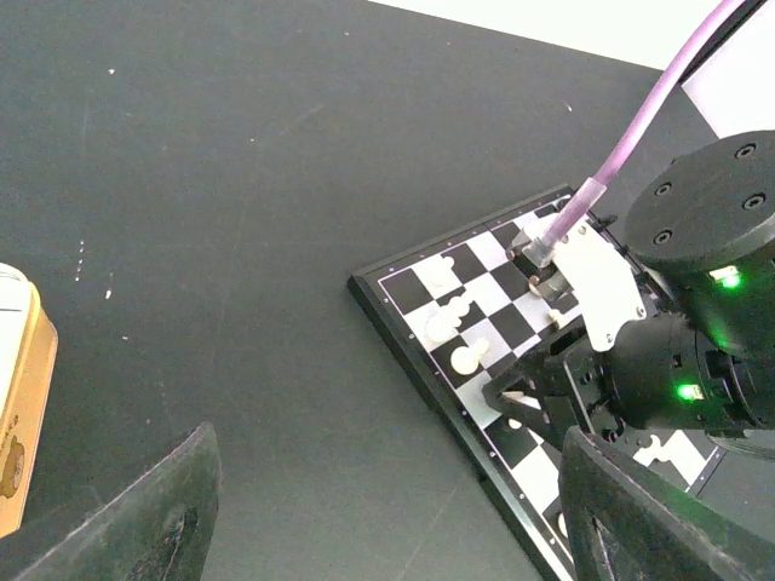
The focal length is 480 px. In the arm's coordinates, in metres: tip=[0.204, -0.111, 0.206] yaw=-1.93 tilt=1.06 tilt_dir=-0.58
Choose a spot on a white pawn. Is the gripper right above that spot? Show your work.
White pawn: pixel (466, 357)
Spot straight below the gripper: (259, 540)
Offset right in the picture ~ 0.123 m
Offset up in the picture ~ 0.120 m
Picture right, in the arm's axes = (cos(yaw), sin(yaw)) = (cos(-1.93), sin(-1.93)) = (-0.352, -0.936)
Picture up, in the arm's axes = (-sin(yaw), cos(yaw)) = (0.936, -0.352)
Move = offset right * picture right + offset up * picture up = 0.123 * (-0.352, -0.936) + 0.120 * (0.936, -0.352) = (0.069, -0.157) m
New position = tip + move = (0.204, -0.111) + (0.069, -0.157) = (0.273, -0.268) m
Length of the move = sqrt(0.069**2 + (-0.157)**2) = 0.171 m
Lined up (within 0.02 m)? 0.171 >= 0.02, so no
